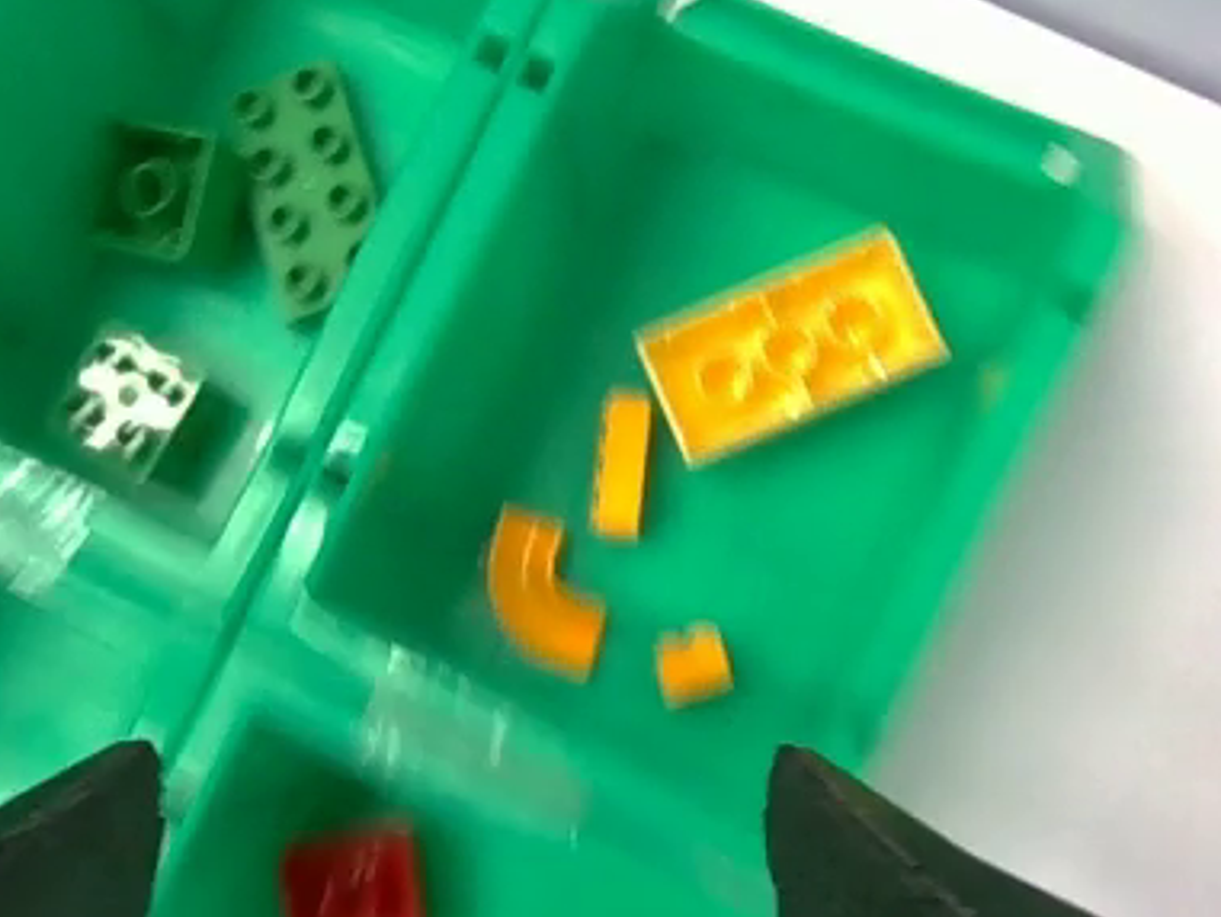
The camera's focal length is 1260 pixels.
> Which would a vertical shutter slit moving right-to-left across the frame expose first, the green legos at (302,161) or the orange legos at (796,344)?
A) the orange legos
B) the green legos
A
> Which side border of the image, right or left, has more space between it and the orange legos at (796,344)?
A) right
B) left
B
